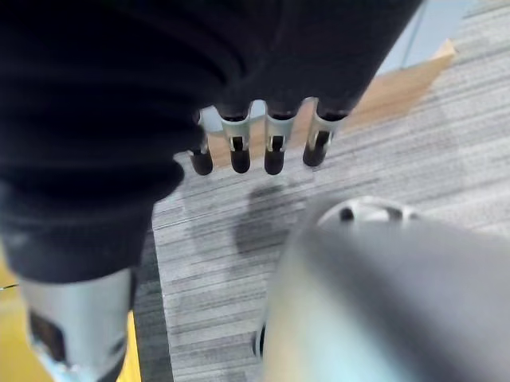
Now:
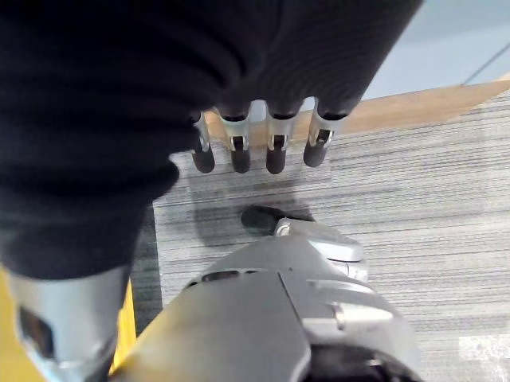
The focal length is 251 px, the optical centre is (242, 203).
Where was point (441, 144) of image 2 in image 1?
[408, 132]
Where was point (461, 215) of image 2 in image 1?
[445, 193]
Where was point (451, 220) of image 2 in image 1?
[436, 199]
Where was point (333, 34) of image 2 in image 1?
on the gripper
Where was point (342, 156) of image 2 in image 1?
hidden
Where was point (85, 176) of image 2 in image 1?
on the gripper
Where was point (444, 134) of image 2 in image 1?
[409, 123]
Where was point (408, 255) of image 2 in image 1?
hidden
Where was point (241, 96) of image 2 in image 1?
on the gripper
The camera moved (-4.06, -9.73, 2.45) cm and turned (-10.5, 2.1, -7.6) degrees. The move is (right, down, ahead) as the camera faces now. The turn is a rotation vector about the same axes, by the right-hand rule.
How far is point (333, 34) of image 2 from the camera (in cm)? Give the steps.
Same point in image 1: it moves with the camera, so can't triangulate
Depth by eye: about 6.5 cm
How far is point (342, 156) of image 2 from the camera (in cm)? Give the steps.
Same point in image 1: hidden, so can't triangulate
Depth by eye: about 61.5 cm
